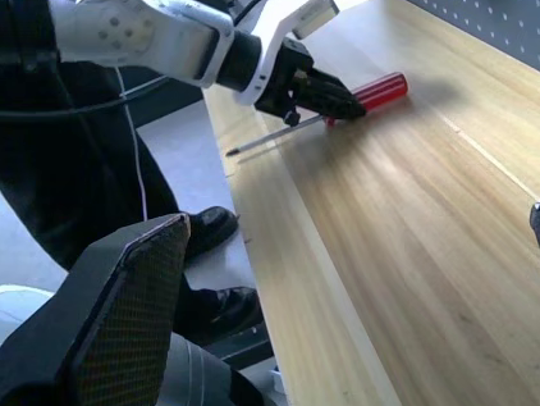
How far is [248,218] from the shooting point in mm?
434

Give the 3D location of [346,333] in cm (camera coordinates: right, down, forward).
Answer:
(4.7, 8.0, 30.9)

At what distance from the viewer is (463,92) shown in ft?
1.499

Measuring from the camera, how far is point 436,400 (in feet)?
0.837

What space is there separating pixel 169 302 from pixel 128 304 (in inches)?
0.73

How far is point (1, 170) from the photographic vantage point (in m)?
0.849

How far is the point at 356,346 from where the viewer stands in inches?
11.75

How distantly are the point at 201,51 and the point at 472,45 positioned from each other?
0.298 m

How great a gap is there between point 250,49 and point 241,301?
849mm

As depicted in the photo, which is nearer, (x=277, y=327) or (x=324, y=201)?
(x=277, y=327)

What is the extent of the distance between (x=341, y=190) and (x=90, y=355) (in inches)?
14.25

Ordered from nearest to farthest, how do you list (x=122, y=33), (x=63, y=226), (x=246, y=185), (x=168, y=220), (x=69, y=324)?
1. (x=69, y=324)
2. (x=168, y=220)
3. (x=122, y=33)
4. (x=246, y=185)
5. (x=63, y=226)

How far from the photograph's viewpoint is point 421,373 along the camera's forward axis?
0.883 ft

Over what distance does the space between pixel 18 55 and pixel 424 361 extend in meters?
0.326

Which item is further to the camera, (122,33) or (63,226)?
(63,226)

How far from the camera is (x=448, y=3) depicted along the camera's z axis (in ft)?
1.806

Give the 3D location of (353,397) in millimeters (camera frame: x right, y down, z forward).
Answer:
(46, 107, 275)

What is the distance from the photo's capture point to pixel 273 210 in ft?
1.411

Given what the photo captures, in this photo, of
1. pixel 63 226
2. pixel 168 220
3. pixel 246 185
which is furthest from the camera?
pixel 63 226

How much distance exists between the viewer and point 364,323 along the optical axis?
30.9cm

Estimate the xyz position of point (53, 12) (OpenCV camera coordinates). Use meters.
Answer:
(-0.143, -0.127, 0.346)

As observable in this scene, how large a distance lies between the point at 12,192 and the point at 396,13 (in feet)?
2.230
